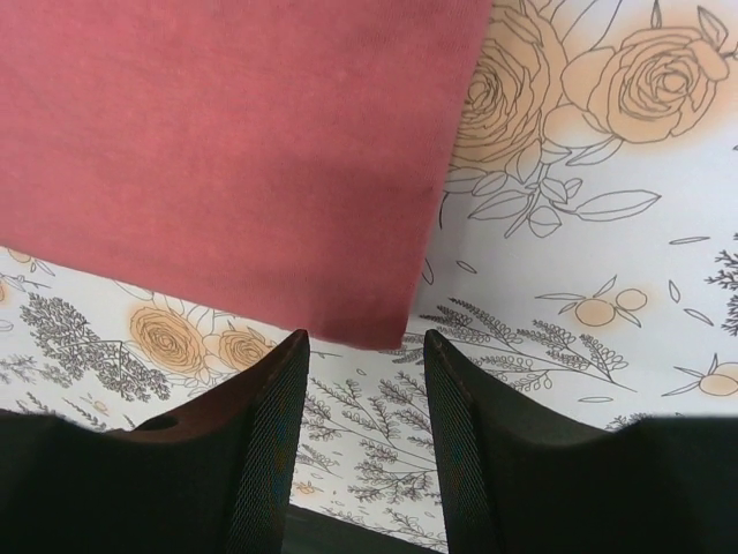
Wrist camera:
**Measure how far the dusty rose-red cloth t-shirt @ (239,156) is from the gripper's fingertips.**
6.9 centimetres

